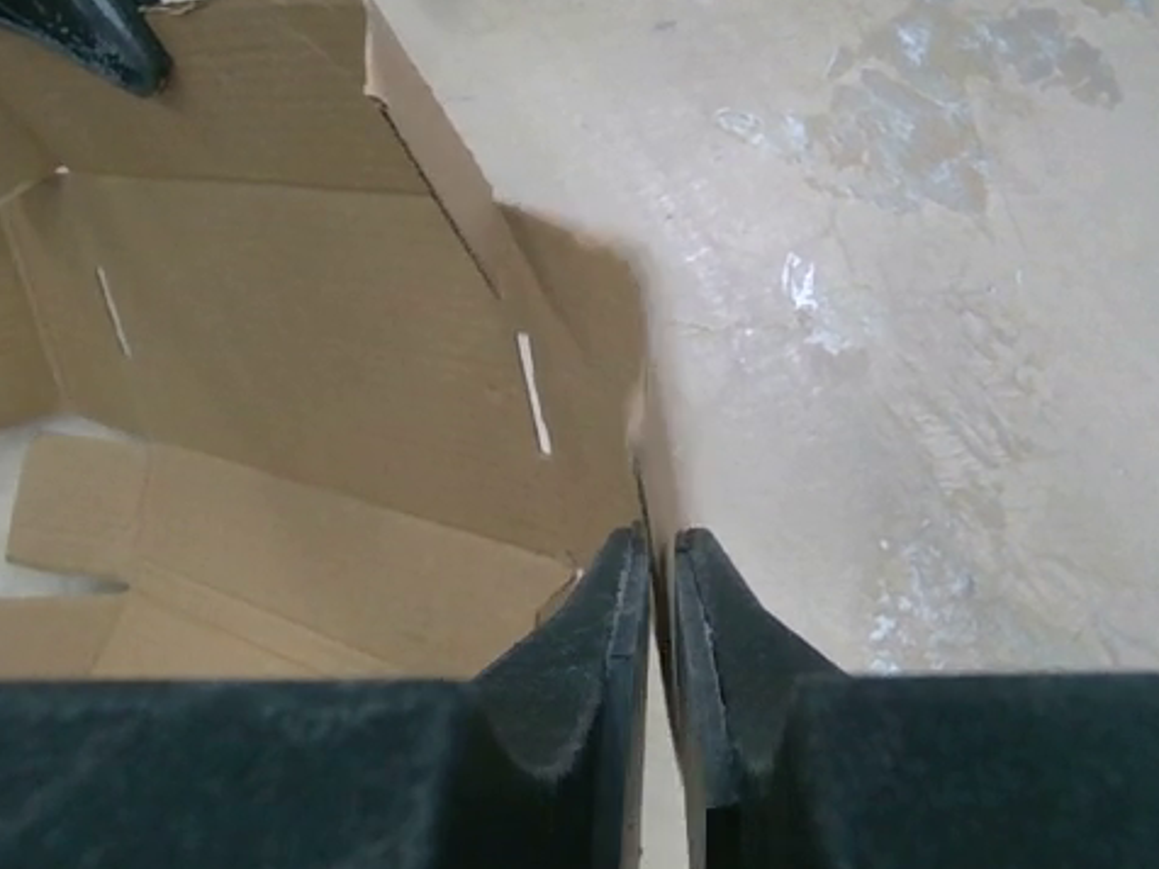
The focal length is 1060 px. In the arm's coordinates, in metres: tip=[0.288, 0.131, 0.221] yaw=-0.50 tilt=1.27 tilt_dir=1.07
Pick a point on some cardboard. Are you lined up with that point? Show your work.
Cardboard: at (215, 264)
Where the gripper would land if lowered vertically: (672, 705)
Error right in the picture ~ -0.121 m
Error up in the picture ~ 0.098 m
Picture right, in the arm's axes = (cos(yaw), sin(yaw)) = (cos(-0.50), sin(-0.50)) = (0.878, -0.479)
Picture up, in the arm's axes = (-sin(yaw), cos(yaw)) = (0.479, 0.878)
Move = error right * picture right + error up * picture up = -0.121 * (0.878, -0.479) + 0.098 * (0.479, 0.878) = (-0.059, 0.144) m
Goal = tip + move = (0.288, 0.131) + (-0.059, 0.144) = (0.229, 0.275) m
Length of the move = sqrt((-0.059)**2 + 0.144**2) = 0.156 m
Lined up (within 0.02 m)? 0.156 >= 0.02, so no
